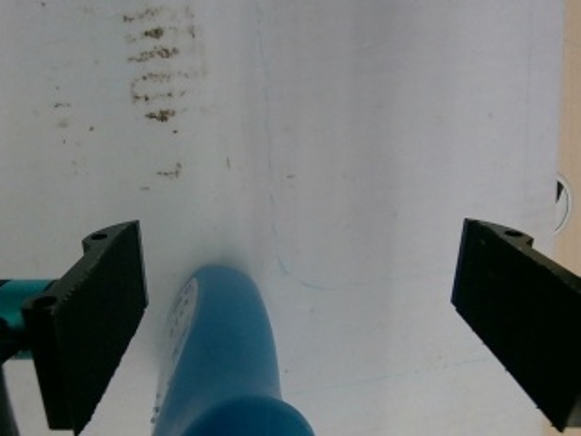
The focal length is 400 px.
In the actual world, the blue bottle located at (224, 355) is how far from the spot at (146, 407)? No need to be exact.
Roughly 16 cm in a straight line.
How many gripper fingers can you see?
Two
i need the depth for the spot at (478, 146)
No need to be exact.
Depth: 27 cm.
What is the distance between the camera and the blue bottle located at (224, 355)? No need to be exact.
I'd estimate 13 cm.
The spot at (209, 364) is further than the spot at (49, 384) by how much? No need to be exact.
7 cm.
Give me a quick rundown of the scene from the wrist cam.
The camera looks onto a whitish surface with brown smudges near the top and some faint blue lines. Black gripper parts come in from the left and right, and a smooth blue object with some markings on its side sits at the bottom. Something teal shows at the left edge, and a light brown strip runs along the right.
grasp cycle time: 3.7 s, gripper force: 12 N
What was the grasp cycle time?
3.7 s
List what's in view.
Two black gripper fingers, a blue rounded object, a teal item at the left edge, a stained white surface
